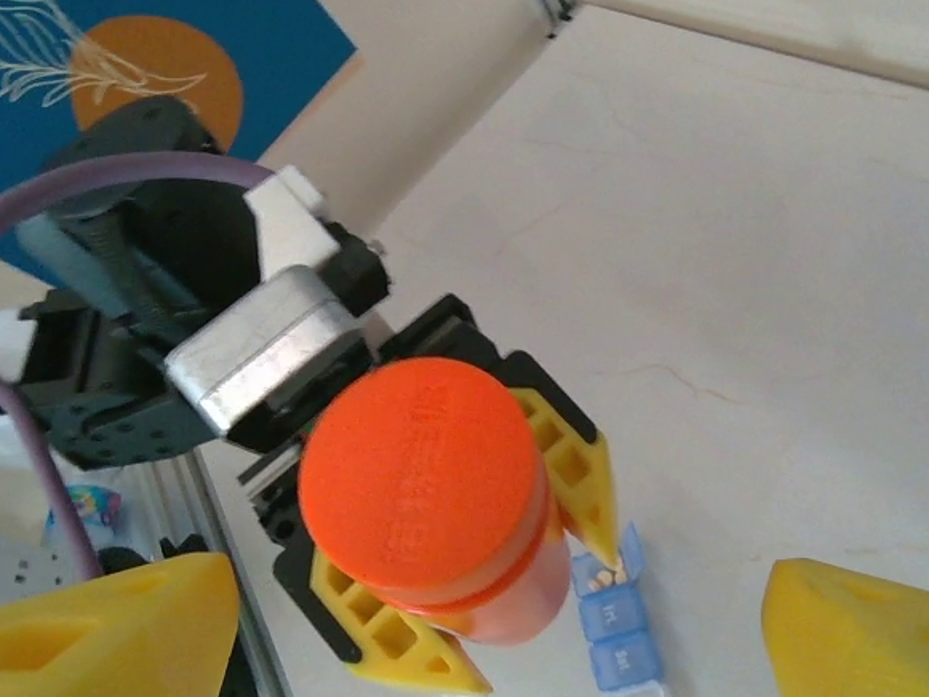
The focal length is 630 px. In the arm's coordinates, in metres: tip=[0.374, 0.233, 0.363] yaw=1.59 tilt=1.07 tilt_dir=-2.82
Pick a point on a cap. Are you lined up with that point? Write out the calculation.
Cap: at (422, 465)
Spot straight below the gripper: (783, 687)
Gap right in the image ~ -0.024 m
Gap up in the image ~ 0.027 m
Image right, in the arm's axes = (cos(yaw), sin(yaw)) = (cos(1.59), sin(1.59)) = (-0.019, 1.000)
Image up, in the arm's axes = (-sin(yaw), cos(yaw)) = (-1.000, -0.019)
Move = gap right * image right + gap up * image up = -0.024 * (-0.019, 1.000) + 0.027 * (-1.000, -0.019) = (-0.027, -0.025) m
Goal = tip + move = (0.374, 0.233) + (-0.027, -0.025) = (0.347, 0.208) m
Distance to move = sqrt((-0.027)**2 + (-0.025)**2) = 0.037 m
Lined up (within 0.02 m)? 0.037 >= 0.02, so no
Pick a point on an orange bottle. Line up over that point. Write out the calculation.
Orange bottle: at (446, 505)
Spot straight below the gripper: (783, 687)
Gap right in the image ~ -0.020 m
Gap up in the image ~ 0.019 m
Image right, in the arm's axes = (cos(yaw), sin(yaw)) = (cos(1.59), sin(1.59)) = (-0.019, 1.000)
Image up, in the arm's axes = (-sin(yaw), cos(yaw)) = (-1.000, -0.019)
Move = gap right * image right + gap up * image up = -0.020 * (-0.019, 1.000) + 0.019 * (-1.000, -0.019) = (-0.019, -0.020) m
Goal = tip + move = (0.374, 0.233) + (-0.019, -0.020) = (0.355, 0.213) m
Distance to move = sqrt((-0.019)**2 + (-0.020)**2) = 0.028 m
Lined up to begin with (within 0.02 m)? 0.028 >= 0.02, so no
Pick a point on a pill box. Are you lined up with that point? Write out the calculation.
Pill box: at (622, 649)
Spot straight below the gripper: (783, 687)
Gap right in the image ~ -0.089 m
Gap up in the image ~ 0.023 m
Image right, in the arm's axes = (cos(yaw), sin(yaw)) = (cos(1.59), sin(1.59)) = (-0.019, 1.000)
Image up, in the arm's axes = (-sin(yaw), cos(yaw)) = (-1.000, -0.019)
Move = gap right * image right + gap up * image up = -0.089 * (-0.019, 1.000) + 0.023 * (-1.000, -0.019) = (-0.021, -0.089) m
Goal = tip + move = (0.374, 0.233) + (-0.021, -0.089) = (0.353, 0.144) m
Distance to move = sqrt((-0.021)**2 + (-0.089)**2) = 0.091 m
Lined up (within 0.02 m)? 0.091 >= 0.02, so no
